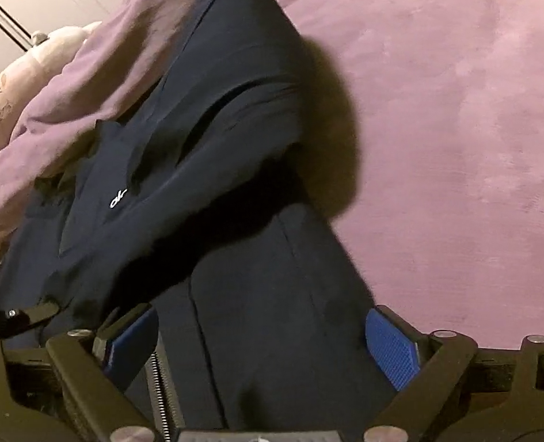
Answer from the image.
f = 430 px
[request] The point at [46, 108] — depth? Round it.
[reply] That's 65 centimeters.
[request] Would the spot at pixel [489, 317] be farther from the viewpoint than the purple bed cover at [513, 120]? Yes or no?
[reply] no
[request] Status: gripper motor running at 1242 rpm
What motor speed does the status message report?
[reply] The reported motor speed is 1242 rpm.
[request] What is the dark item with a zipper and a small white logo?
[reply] A dark garment, probably a jacket.
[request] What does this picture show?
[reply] A robot gripper is held over a dark zippered garment lying on a pinkish-purple fabric surface.
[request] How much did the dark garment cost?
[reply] Can't tell from the photo.
